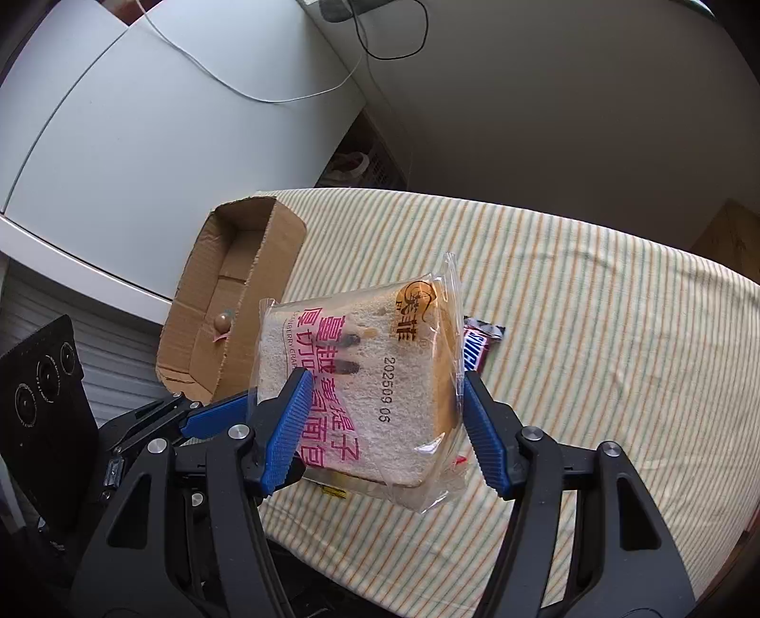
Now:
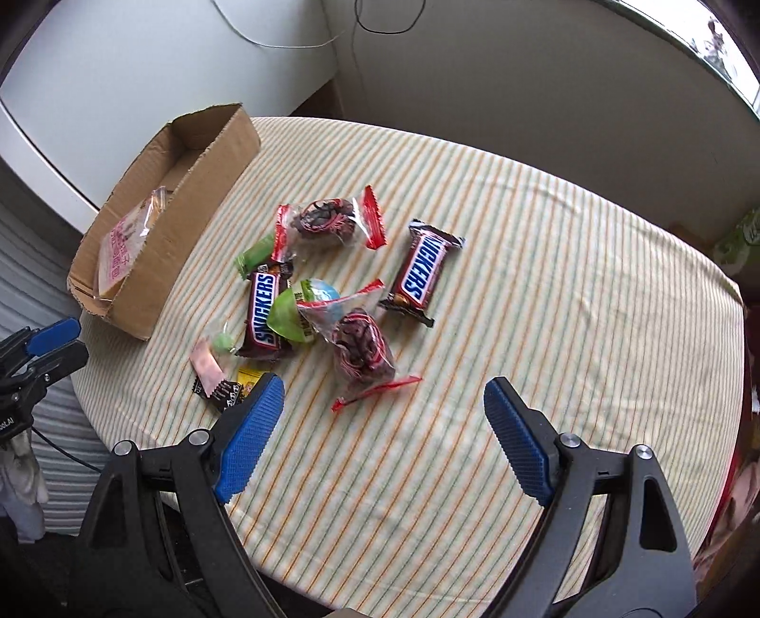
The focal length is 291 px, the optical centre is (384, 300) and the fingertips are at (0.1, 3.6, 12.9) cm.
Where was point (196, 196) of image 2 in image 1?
[260, 300]
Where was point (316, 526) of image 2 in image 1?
[388, 559]
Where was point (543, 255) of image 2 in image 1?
[581, 331]
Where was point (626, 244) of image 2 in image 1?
[668, 296]
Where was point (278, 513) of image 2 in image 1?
[361, 549]
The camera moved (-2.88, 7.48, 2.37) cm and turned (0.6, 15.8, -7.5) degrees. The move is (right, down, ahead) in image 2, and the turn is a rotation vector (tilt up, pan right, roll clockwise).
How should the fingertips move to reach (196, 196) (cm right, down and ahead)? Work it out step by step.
In image 1: (260, 300)
Lens distortion: too large to triangulate
Estimated depth ≈ 21.3 cm
Right of the camera ≈ -17.1 cm
Down from the camera ≈ -9.5 cm
From the fingertips = (right, down, depth) − fingertips = (-17.1, -9.5, 21.3) − (0.1, 3.6, 12.9) = (-17.2, -13.1, 8.4) cm
Would closing now pinch that exact spot? no
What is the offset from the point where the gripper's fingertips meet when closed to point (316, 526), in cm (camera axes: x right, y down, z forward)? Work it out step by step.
In image 1: (388, 559)
Lens distortion: too large to triangulate
Estimated depth ≈ 14.1 cm
Right of the camera ≈ -4.4 cm
Down from the camera ≈ 14.5 cm
From the fingertips = (right, down, depth) − fingertips = (-4.4, 14.5, 14.1) − (0.1, 3.6, 12.9) = (-4.5, 10.9, 1.2) cm
Would closing now pinch that exact spot? no
